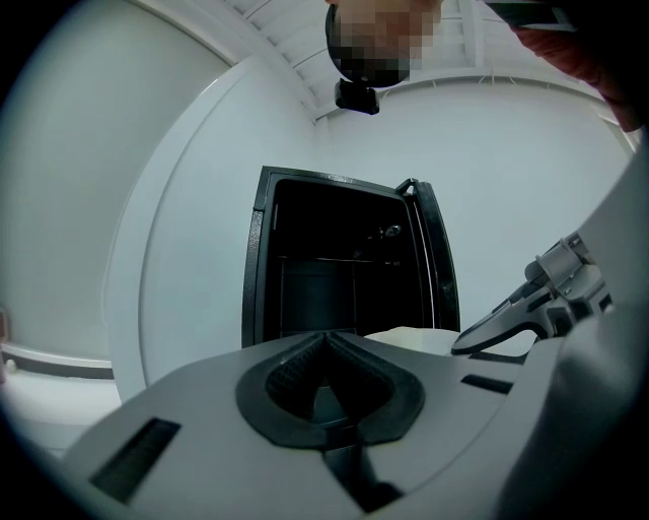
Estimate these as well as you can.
- what is distance of the spot at <277, 206> to the camera
- around 0.318 meters
- Estimate how far the spot at <196, 341> lies from the spot at <303, 134> in the physical scene.
- around 1.518 meters
- What is the direct line distance between the spot at <201, 203> and the spot at <220, 255>?
- around 0.210 meters
- How much distance separates the camera from the spot at <220, 255>?
- around 0.518 meters
